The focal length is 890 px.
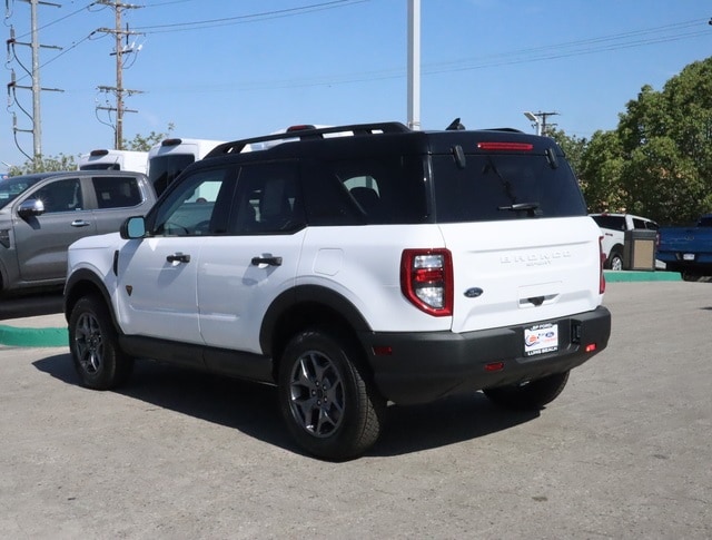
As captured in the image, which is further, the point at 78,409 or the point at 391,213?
the point at 78,409

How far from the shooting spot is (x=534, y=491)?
5.00 meters

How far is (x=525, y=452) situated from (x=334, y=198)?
206cm

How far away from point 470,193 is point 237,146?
7.37ft

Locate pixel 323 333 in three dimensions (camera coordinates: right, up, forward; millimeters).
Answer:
(-208, -402, 5648)

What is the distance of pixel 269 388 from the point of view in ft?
26.2

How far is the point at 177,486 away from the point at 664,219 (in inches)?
1221

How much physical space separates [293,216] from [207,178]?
4.23 feet

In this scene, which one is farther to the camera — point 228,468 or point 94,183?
point 94,183

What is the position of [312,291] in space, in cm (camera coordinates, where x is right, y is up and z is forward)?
(-28, -13, 561)

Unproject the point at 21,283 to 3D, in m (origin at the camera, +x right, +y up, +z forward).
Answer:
(-4.45, -0.18, 11.88)

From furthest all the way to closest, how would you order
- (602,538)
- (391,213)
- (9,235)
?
(9,235) → (391,213) → (602,538)

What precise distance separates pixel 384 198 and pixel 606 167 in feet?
104

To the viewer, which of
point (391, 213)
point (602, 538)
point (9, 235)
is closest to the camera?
point (602, 538)

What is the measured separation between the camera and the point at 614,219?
83.6 ft

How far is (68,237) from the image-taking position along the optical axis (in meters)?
12.2

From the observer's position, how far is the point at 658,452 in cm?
571

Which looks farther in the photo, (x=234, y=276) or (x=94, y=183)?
(x=94, y=183)

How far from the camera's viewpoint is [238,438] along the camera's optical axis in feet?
20.7

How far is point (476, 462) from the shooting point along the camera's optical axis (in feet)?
18.3

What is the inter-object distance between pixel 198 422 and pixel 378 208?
2.43m

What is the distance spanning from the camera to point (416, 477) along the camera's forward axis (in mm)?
5320

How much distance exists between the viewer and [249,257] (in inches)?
242
